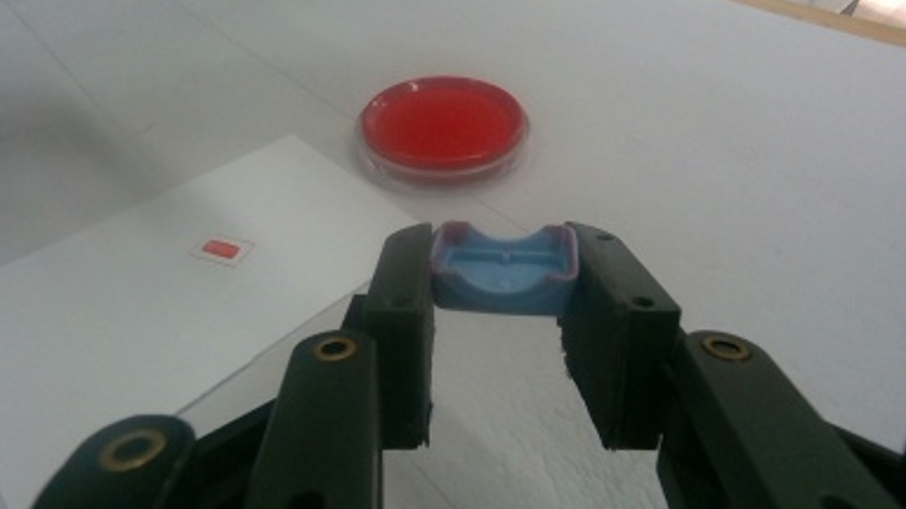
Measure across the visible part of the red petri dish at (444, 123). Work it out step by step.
Actual span ~ 7.3 cm
Opposite edges: (362, 129), (524, 129)
Apparent span = 524 - 362 = 162 px
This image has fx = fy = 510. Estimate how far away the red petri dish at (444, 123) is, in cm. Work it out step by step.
Distance from the camera = focal length * actual span / apparent span = 510 * 7.3 / 162 = 23.0 cm
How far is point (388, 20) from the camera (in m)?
0.355
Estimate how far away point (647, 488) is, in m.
0.134
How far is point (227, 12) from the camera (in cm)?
36.4
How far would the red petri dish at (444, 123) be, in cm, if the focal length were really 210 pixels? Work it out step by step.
Distance from the camera = focal length * actual span / apparent span = 210 * 7.3 / 162 = 9.5 cm
